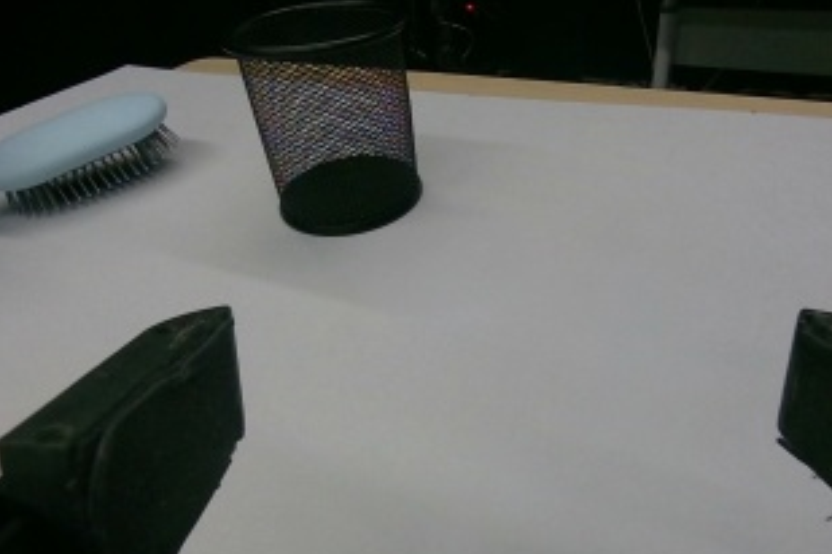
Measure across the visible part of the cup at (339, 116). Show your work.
Real size ≈ 7.7 cm
Edges: (258, 126), (410, 109)
Apparent size = √((410 - 258)² + (126 - 109)²) = 153 px
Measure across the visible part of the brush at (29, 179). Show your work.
Real size ≈ 5.2 cm
Edges: (12, 135), (43, 213)
Apparent size = √((43 - 12)² + (213 - 135)²) = 84 px
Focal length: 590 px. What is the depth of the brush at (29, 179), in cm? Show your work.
Depth = focal length · real size / apparent size = 590 · 5.2 / 84 = 36.5 cm
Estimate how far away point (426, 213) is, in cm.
32.4
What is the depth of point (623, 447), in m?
0.194
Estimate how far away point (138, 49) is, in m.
1.256
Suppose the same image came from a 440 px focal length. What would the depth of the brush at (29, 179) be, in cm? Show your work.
Depth = focal length · real size / apparent size = 440 · 5.2 / 84 = 27.2 cm
